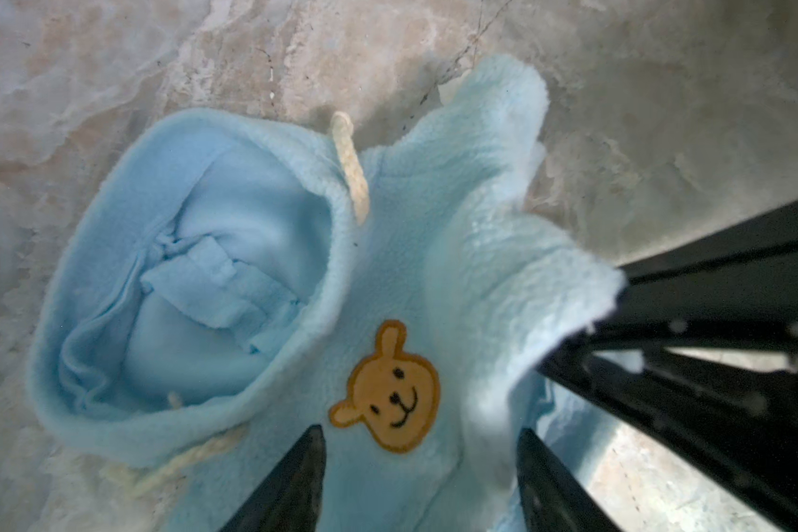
Question: To end up at the cream drawstring at pixel column 361, row 194, should the light blue fleece garment at pixel column 225, row 292 be nudged left or right?
Answer: right

Question: Going by the picture alone, is the light blue fleece garment at pixel column 225, row 292 up or down from the cream drawstring at pixel column 361, row 194? One word.
Answer: down

Question: Would the fingertips stop short of being level with the light blue fleece garment at pixel column 225, row 292 if the gripper moved 6.8 cm the way it points? True or false?
Answer: false

